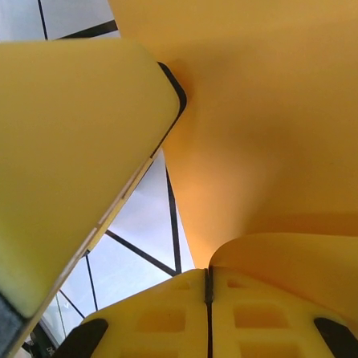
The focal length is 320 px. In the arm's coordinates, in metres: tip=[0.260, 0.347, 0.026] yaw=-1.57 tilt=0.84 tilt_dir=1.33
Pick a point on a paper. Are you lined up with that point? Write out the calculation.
Paper: at (307, 117)
Going straight down, the gripper lands at: (240, 266)
Offset right in the picture ≈ 0.021 m
Offset up in the picture ≈ 0.050 m
Picture right, in the arm's axes = (cos(yaw), sin(yaw)) = (cos(-1.57), sin(-1.57)) = (0.001, -1.000)
Picture up, in the arm's axes = (-sin(yaw), cos(yaw)) = (1.000, 0.001)
Move = offset right × picture right + offset up × picture up = 0.021 × (0.001, -1.000) + 0.050 × (1.000, 0.001) = (0.050, -0.021) m
Goal = tip + move = (0.260, 0.347) + (0.050, -0.021) = (0.310, 0.326) m
Distance to move = √(0.050² + (-0.021)²) = 0.054 m
Lined up (within 0.02 m)? 0.054 ≥ 0.02, so no
